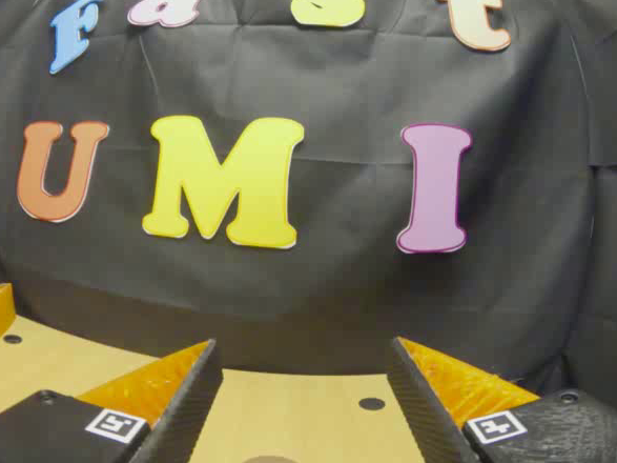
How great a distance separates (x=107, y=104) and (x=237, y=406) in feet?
2.694

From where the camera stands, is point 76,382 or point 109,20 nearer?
point 76,382

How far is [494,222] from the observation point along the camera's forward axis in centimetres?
66.6

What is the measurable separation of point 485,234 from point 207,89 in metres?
0.721

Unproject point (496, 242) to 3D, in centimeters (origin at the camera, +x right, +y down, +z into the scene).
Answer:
(41.4, 3.7, 66.7)

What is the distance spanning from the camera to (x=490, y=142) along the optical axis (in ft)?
2.145

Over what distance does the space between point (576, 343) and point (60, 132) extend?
4.786ft

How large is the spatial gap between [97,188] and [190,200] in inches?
9.52

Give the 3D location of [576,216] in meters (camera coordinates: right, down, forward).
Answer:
(0.653, -0.020, 0.637)

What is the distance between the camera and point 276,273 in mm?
677

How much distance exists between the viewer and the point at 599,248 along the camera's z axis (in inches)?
23.32

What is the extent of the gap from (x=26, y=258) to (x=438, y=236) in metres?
0.998

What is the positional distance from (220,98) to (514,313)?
0.884m

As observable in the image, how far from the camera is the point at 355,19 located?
68.8 cm

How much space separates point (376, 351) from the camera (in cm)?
69.8

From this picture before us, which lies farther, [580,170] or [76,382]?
[580,170]

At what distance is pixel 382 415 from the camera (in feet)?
1.796

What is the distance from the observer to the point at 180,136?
674 mm

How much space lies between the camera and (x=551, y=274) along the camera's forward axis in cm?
65.3

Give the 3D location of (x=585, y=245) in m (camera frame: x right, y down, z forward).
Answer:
(0.686, 0.064, 0.632)
